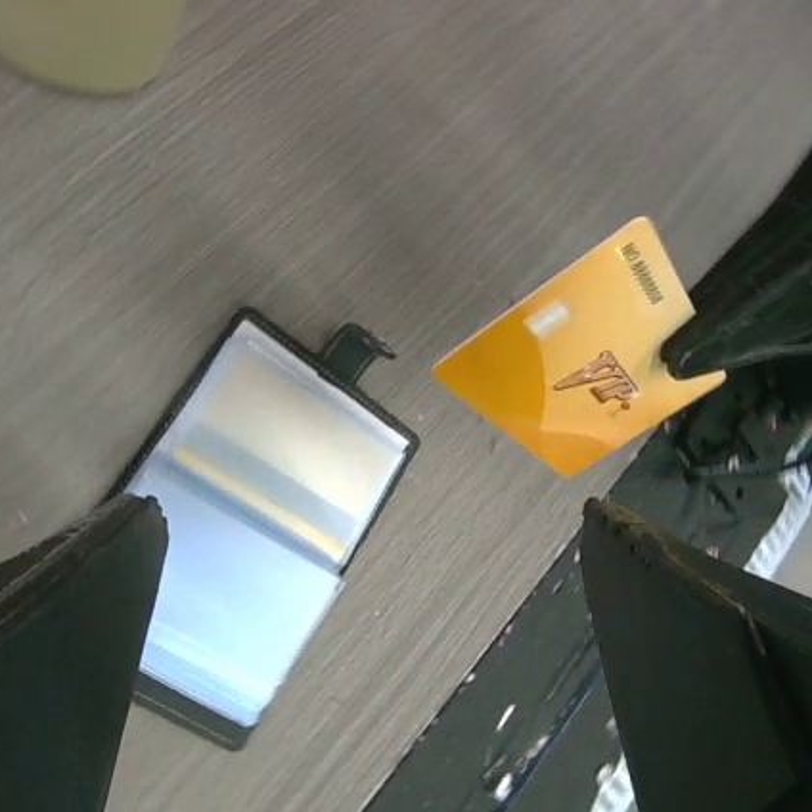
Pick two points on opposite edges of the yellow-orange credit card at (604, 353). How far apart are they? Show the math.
True size ≈ 5.2 cm
Endpoints: (502, 427), (687, 294)
Apparent size = √((687 − 502)² + (427 − 294)²) = 228 px
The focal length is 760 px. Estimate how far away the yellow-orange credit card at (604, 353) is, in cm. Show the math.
Distance = focal length × true size / apparent size = 760 × 5.2 / 228 = 17.3 cm
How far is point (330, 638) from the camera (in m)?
0.332
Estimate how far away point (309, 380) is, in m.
0.328
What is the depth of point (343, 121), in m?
0.349
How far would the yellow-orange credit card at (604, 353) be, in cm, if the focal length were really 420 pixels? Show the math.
Distance = focal length × true size / apparent size = 420 × 5.2 / 228 = 9.6 cm
